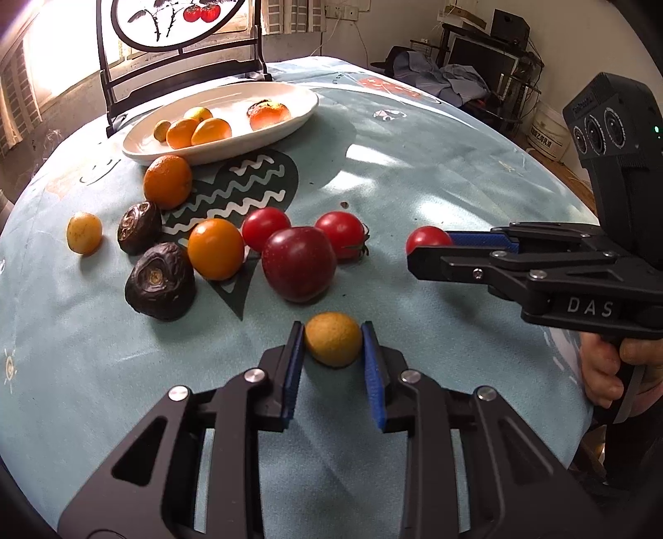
distance from the surface at (176, 351) to the surface at (229, 252) is roughly 2.6 in
distance from the surface at (423, 339) to the surface at (296, 173) is roughly 6.8 in
distance from the surface at (255, 421) to the surface at (240, 464) is roughly 0.8 in
The depth of the surface at (296, 173) is 8.6 in.
Between the surface at (176, 351) and the surface at (352, 97), the one closer to the camera is the surface at (176, 351).
